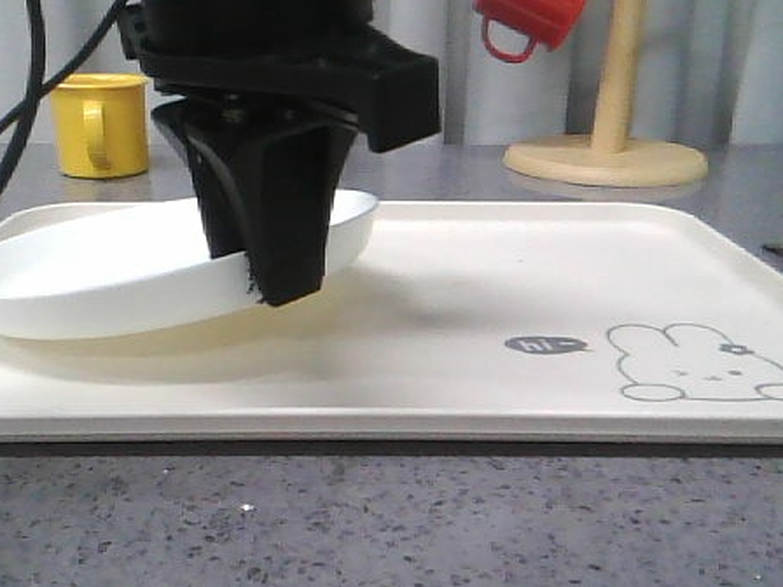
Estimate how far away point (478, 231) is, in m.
0.497
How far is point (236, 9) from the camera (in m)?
0.234
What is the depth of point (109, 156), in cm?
62.4
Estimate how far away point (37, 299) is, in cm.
29.2
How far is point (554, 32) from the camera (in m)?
0.617
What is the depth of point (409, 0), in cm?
72.2
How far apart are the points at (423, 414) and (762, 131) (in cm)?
65.8
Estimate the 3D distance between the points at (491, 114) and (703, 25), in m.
0.212
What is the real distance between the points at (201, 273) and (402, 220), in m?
0.235
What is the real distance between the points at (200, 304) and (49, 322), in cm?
5.3
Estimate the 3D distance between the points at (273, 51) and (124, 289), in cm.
9.3
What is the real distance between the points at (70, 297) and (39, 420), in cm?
4.8
